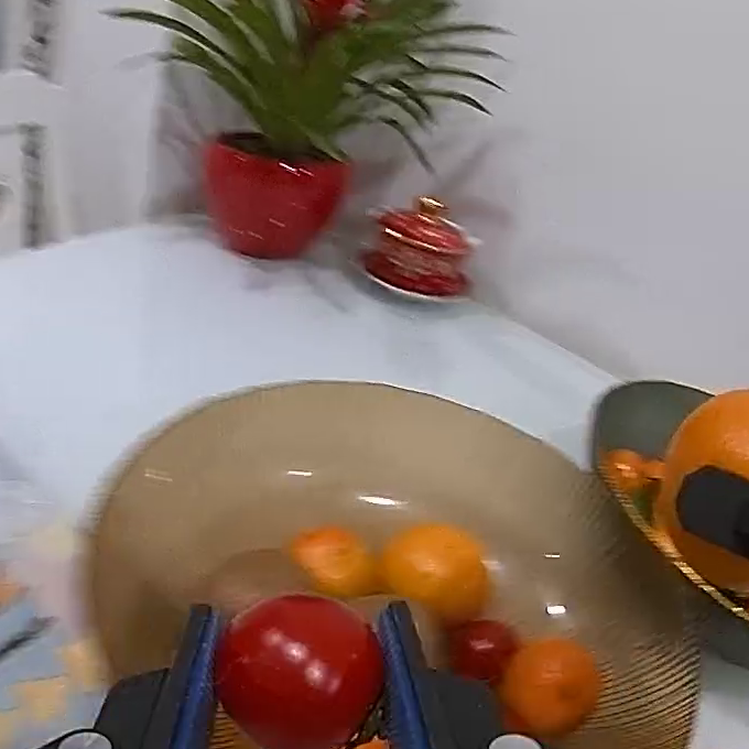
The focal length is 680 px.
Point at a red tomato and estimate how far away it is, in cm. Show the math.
Location: (297, 663)
Endpoints: (238, 615), (358, 727)
Span in the image = sqrt((358 - 238)^2 + (727 - 615)^2) = 164 px
True span ≈ 2.7 cm
Depth = focal length * true span / span in the image = 680 * 2.7 / 164 = 11.2 cm
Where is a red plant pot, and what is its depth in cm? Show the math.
Location: (268, 206)
Endpoints: (205, 186), (332, 217)
Span in the image = sqrt((332 - 205)^2 + (217 - 186)^2) = 131 px
True span ≈ 12.9 cm
Depth = focal length * true span / span in the image = 680 * 12.9 / 131 = 67.0 cm
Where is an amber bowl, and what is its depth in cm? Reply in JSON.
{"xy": [268, 464], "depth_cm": 35.6}
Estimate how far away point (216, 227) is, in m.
0.680
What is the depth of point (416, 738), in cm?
8.4
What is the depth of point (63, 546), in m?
0.318
